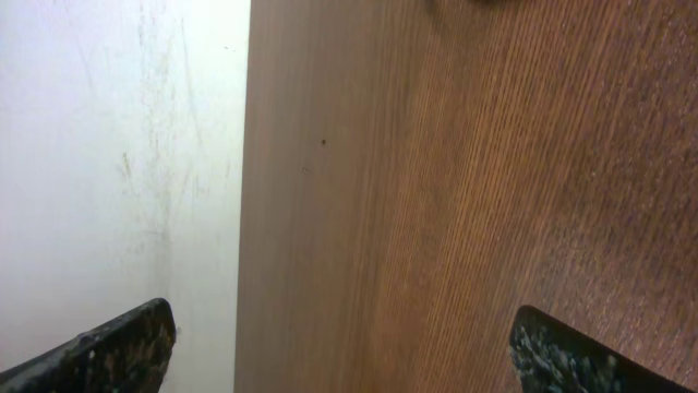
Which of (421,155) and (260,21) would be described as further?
(260,21)

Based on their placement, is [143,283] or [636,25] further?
[143,283]

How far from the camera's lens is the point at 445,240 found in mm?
180

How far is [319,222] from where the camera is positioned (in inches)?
12.60

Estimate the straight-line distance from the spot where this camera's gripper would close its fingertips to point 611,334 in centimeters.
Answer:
8.9

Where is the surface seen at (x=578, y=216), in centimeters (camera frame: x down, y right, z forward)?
(0.7, 8.0, 12.2)

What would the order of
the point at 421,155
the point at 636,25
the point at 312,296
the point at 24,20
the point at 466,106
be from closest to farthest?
the point at 636,25
the point at 466,106
the point at 421,155
the point at 312,296
the point at 24,20

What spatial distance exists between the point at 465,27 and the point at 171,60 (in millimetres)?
475

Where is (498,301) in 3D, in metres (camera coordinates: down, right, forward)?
(0.045, 0.064, 0.152)

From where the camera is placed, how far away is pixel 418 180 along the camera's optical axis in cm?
19.7

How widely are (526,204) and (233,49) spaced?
0.52 meters

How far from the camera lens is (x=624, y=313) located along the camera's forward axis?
111 millimetres

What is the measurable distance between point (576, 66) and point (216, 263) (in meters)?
0.62

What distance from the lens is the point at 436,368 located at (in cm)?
18.8

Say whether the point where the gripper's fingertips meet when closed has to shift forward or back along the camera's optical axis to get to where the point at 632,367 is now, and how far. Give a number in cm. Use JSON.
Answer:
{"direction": "back", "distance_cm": 3.2}

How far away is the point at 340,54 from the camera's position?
27.5 cm

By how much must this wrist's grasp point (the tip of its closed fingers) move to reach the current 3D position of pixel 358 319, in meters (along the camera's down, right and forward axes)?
(0.056, 0.007, 0.166)

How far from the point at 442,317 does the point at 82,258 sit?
573 millimetres

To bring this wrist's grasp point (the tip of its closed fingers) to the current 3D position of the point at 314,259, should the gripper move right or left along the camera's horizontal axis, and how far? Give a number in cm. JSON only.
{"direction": "left", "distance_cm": 3.2}

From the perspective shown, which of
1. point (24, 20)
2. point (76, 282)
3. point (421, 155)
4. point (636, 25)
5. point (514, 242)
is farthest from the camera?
point (76, 282)

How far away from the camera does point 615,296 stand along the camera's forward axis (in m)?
0.11

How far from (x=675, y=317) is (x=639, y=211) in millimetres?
31

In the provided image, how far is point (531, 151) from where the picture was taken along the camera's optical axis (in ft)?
0.45

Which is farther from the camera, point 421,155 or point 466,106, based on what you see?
point 421,155

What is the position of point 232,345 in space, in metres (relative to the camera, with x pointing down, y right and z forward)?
(0.296, -0.233, 0.703)

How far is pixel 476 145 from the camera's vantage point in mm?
161

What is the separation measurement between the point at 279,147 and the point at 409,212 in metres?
0.25
